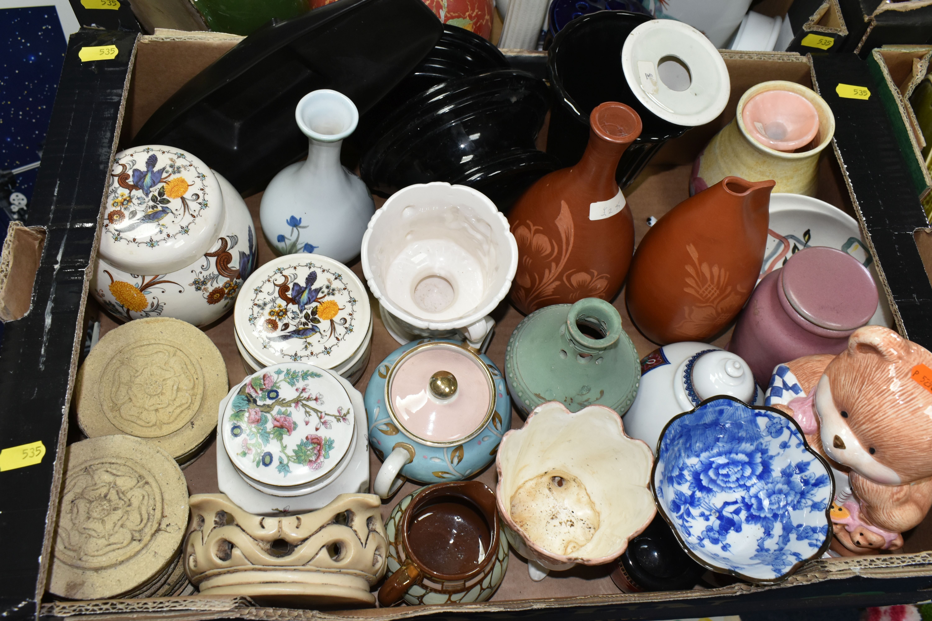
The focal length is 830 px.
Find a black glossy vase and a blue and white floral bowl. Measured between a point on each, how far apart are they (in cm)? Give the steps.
Black glossy vase: pixel (595, 86), depth ≈ 75.8 cm
Blue and white floral bowl: pixel (742, 491), depth ≈ 63.2 cm
Offset across the image ≈ 35.6 cm
Depth offset = 75.8 - 63.2 = 12.6 cm
Distance = sqrt(offset across the image^2 + depth offset^2) = sqrt(35.6^2 + 12.6^2) = 37.8 cm
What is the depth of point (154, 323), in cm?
67.2
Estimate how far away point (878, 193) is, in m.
0.699
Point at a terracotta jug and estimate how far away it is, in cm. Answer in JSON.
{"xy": [577, 223], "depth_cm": 65.4}
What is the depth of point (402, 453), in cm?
62.4
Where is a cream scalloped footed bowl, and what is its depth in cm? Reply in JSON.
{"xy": [573, 487], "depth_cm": 68.2}
